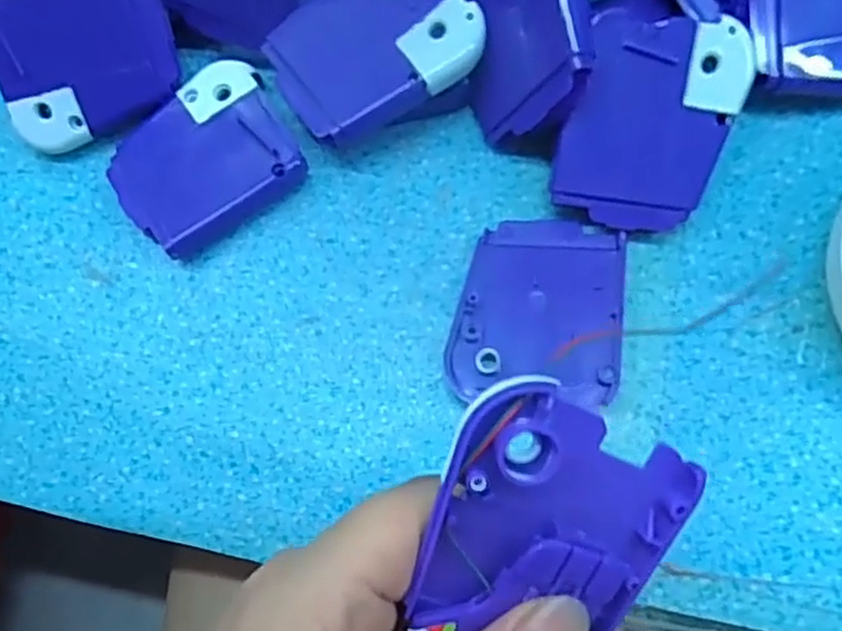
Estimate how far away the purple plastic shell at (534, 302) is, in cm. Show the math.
Opposite edges: (586, 225), (586, 404)
Real size: about 5.7 cm
Size in the image = 404 - 225 = 179 px
Focal length: about 710 px
Depth = focal length * real size / size in the image = 710 * 5.7 / 179 = 22.6 cm
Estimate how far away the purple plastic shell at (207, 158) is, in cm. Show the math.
Opposite edges: (123, 210), (273, 112)
Real size: about 6.1 cm
Size in the image = sqrt((273 - 123)^2 + (210 - 112)^2) = 179 px
Depth = focal length * real size / size in the image = 710 * 6.1 / 179 = 24.2 cm
